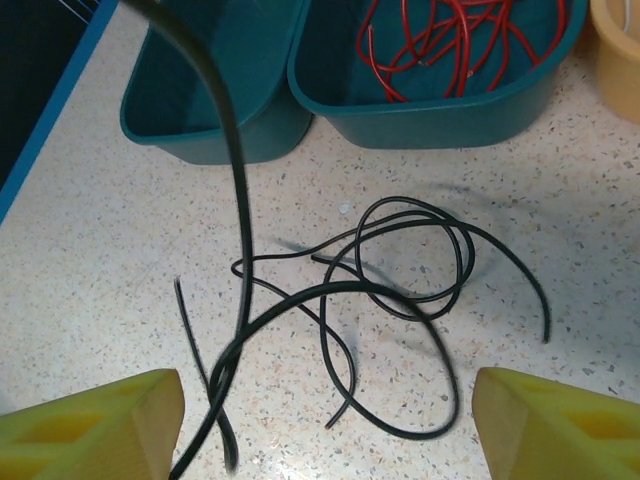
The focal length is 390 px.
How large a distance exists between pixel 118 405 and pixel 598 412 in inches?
3.48

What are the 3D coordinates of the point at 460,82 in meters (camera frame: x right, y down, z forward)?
(0.093, -0.108, 0.259)

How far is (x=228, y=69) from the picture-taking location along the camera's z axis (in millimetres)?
379

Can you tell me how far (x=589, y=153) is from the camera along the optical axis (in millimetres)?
220

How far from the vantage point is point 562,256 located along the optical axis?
8.28 inches

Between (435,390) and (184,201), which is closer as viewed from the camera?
(435,390)

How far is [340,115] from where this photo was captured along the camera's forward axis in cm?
22.4

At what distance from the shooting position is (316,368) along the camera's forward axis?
25.1 centimetres

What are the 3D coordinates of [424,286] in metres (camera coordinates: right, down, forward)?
(0.063, 0.026, 0.238)

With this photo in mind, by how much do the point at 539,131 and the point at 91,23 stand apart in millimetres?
642

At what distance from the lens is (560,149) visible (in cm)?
22.8

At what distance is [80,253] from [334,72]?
1.014 ft

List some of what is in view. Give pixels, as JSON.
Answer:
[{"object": "loose black cables", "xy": [400, 270]}]

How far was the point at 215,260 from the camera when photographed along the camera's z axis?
0.32m

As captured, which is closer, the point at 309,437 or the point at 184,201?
the point at 309,437

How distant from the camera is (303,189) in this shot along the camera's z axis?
0.984ft

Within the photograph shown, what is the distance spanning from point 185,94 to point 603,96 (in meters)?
0.33

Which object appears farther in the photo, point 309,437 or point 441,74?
point 441,74
